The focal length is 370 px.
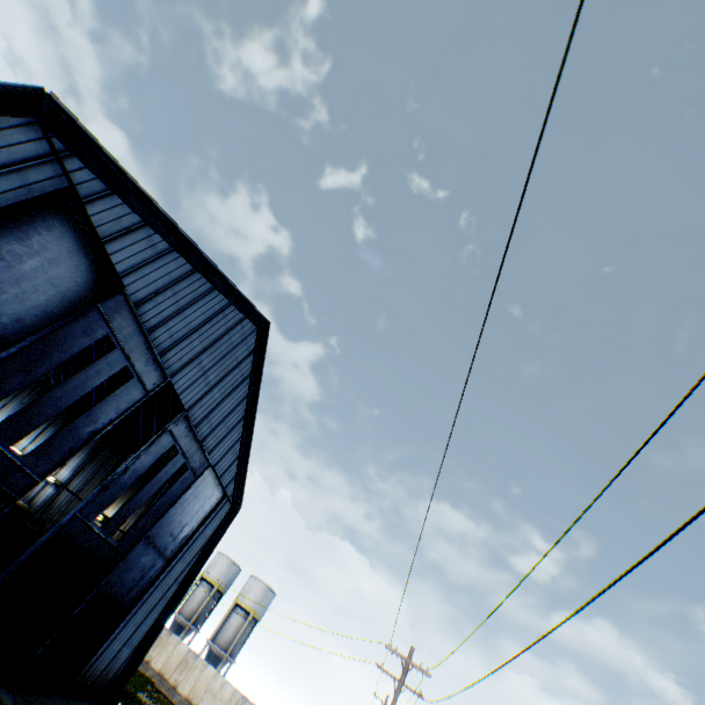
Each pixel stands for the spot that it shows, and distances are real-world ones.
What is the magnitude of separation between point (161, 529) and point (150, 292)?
12.6m

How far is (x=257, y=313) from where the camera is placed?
19.9 meters

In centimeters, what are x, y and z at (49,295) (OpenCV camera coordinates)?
(-955, -179, 1140)

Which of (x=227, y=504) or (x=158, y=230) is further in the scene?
(x=227, y=504)

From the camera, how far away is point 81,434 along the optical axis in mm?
13174

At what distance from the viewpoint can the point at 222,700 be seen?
3379 cm

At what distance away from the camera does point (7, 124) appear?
29.4 ft

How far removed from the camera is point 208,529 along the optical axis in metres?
22.8

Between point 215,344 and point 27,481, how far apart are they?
28.0 ft

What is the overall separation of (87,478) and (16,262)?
23.0m

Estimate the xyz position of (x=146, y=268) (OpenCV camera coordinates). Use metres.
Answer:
(-7.66, -3.09, 13.49)

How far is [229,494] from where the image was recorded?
2362 centimetres

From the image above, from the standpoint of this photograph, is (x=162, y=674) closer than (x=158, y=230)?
No

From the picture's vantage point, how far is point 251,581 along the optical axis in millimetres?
46152

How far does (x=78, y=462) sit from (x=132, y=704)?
54.3 ft

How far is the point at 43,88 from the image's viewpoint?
9.07 m

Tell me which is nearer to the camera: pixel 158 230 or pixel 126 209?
pixel 126 209

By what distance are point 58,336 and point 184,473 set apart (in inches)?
395

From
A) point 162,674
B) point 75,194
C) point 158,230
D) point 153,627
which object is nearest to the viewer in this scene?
point 75,194

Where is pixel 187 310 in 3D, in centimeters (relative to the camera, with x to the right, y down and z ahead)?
(-721, -181, 1579)

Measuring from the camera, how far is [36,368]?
1116cm

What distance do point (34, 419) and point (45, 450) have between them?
1.34 meters

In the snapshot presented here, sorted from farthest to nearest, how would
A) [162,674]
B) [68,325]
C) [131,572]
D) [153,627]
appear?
[162,674] > [153,627] > [131,572] > [68,325]
